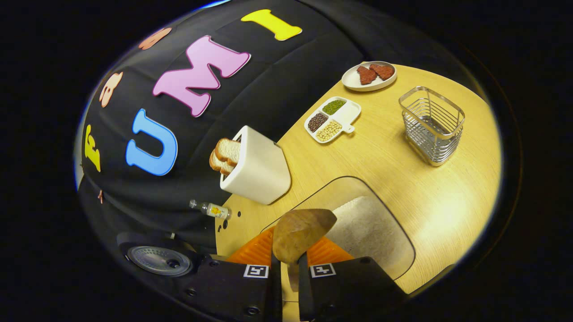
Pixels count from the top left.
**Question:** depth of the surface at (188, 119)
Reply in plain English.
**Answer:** The camera is 46.5cm from the surface at (188, 119).

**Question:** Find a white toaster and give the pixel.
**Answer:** (258, 172)

